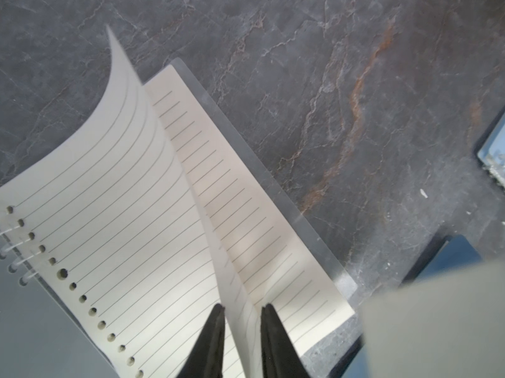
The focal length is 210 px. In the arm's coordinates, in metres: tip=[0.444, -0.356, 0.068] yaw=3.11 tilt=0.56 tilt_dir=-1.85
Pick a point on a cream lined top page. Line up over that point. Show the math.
Cream lined top page: pixel (106, 202)
Where the gripper would land: (232, 272)
Error right in the picture ≈ -0.085 m
Error up in the picture ≈ 0.046 m
Picture right, in the arm's axes = (cos(yaw), sin(yaw)) = (cos(3.11), sin(3.11)) = (-1.000, 0.032)
Picture up, in the arm's axes = (-sin(yaw), cos(yaw)) = (-0.032, -1.000)
Move = error right × picture right + error up × picture up = -0.085 × (-1.000, 0.032) + 0.046 × (-0.032, -1.000) = (0.084, -0.049) m
Target = tip + move = (0.444, -0.356) + (0.084, -0.049) = (0.528, -0.405) m
Distance to move = √(0.084² + (-0.049)²) = 0.097 m
Already lined up (within 0.02 m)? 0.097 ≥ 0.02, so no
